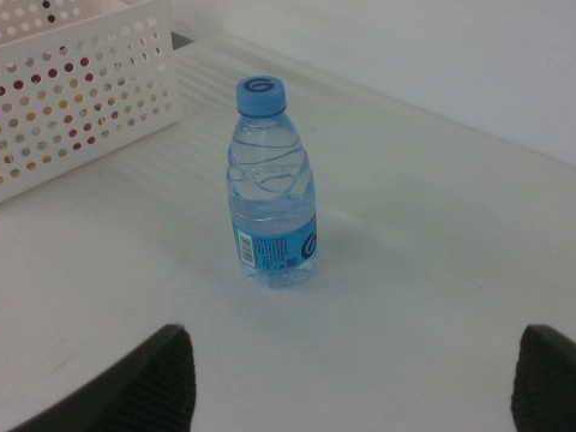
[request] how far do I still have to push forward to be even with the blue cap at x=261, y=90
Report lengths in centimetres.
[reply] 25.3cm
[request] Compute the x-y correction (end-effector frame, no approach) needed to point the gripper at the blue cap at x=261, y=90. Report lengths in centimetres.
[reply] left 5.1cm; up 2.5cm
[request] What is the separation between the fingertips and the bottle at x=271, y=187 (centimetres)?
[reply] 26.4cm
